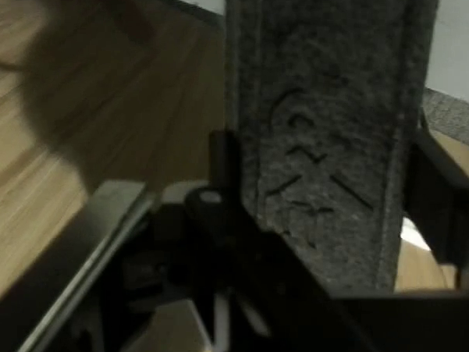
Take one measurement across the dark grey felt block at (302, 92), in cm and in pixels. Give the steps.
True size ~ 5.3 cm
Edges: (225, 86), (420, 103)
Size in the image = sqrt((420 - 225)**2 + (103 - 86)**2) = 196 px
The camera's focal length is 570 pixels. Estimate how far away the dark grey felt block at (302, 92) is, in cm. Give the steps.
Distance = focal length * true size / size in the image = 570 * 5.3 / 196 = 15.4 cm
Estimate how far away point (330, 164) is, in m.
0.161
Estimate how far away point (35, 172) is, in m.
0.546
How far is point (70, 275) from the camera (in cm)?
9.7
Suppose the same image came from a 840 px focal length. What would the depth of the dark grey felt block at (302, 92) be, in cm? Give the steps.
Distance = focal length * true size / size in the image = 840 * 5.3 / 196 = 22.7 cm
